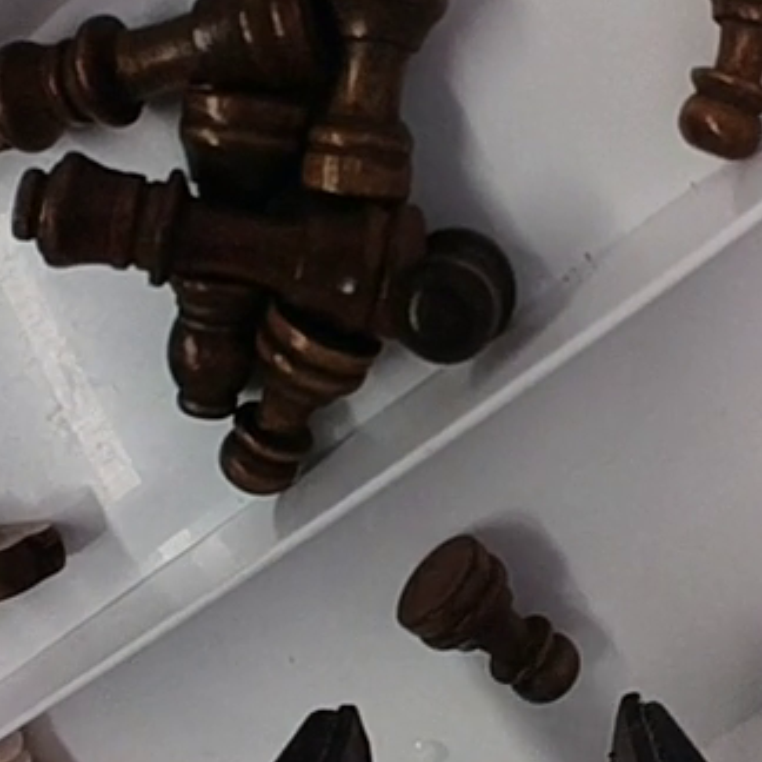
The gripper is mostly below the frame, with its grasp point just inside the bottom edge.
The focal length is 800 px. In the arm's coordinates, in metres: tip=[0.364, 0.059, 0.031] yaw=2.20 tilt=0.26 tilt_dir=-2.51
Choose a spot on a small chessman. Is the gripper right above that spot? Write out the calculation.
Small chessman: pixel (299, 264)
Going straight down, the gripper lands at: (483, 676)
Gap right in the picture ≈ -0.019 m
Gap up in the picture ≈ 0.060 m
Picture right, in the arm's axes = (cos(yaw), sin(yaw)) = (cos(2.20), sin(2.20)) = (-0.589, 0.808)
Picture up, in the arm's axes = (-sin(yaw), cos(yaw)) = (-0.808, -0.589)
Move = gap right * picture right + gap up * picture up = -0.019 * (-0.589, 0.808) + 0.060 * (-0.808, -0.589) = (-0.037, -0.051) m
Goal = tip + move = (0.364, 0.059) + (-0.037, -0.051) = (0.327, 0.008) m
Length of the move = sqrt((-0.037)^2 + (-0.051)^2) = 0.063 m
Lined up (within 0.02 m)? 0.063 >= 0.02, so no
